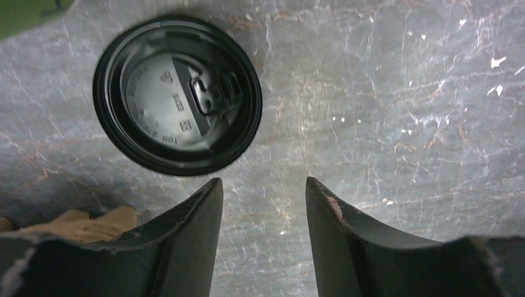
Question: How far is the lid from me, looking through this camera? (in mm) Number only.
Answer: 160

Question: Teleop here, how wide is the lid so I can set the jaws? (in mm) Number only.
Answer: 94

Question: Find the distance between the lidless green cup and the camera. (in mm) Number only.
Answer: 108

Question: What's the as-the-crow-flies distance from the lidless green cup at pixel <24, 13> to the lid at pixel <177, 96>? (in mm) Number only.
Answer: 73

